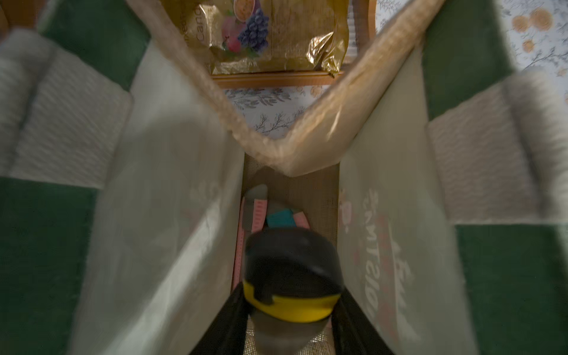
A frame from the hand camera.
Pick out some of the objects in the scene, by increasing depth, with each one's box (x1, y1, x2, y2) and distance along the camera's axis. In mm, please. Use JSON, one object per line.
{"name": "pink plastic object", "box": [232, 198, 267, 290], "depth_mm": 257}
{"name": "gold foil snack package", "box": [161, 0, 349, 75], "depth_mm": 258}
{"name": "brown wooden tray", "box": [212, 0, 376, 89], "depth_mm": 281}

